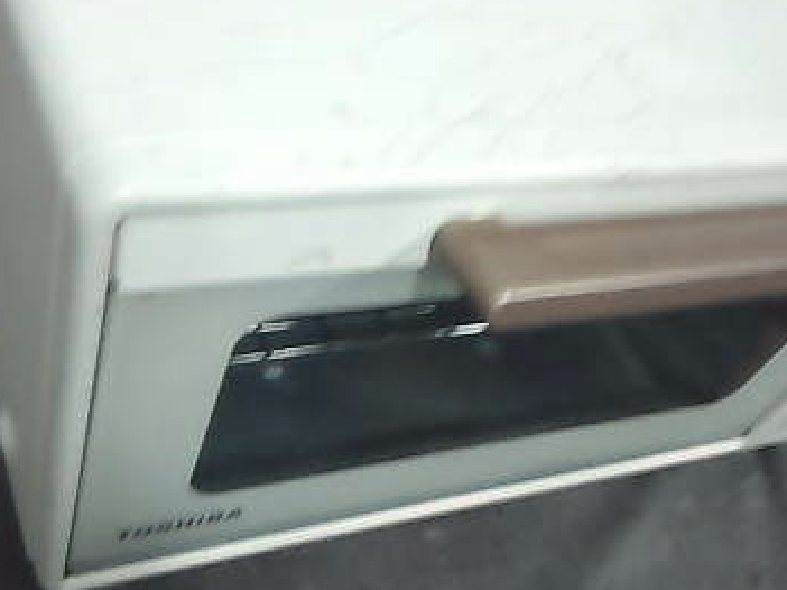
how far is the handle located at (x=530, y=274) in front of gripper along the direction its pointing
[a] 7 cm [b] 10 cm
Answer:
b
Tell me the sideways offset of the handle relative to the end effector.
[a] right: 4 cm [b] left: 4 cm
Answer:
a
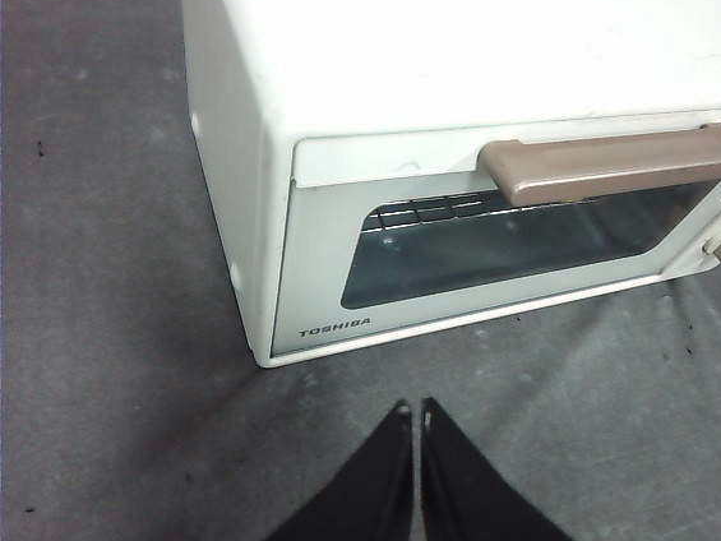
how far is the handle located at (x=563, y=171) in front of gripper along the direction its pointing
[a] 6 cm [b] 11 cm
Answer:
b
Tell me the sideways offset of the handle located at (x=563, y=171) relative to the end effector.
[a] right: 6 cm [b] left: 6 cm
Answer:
a
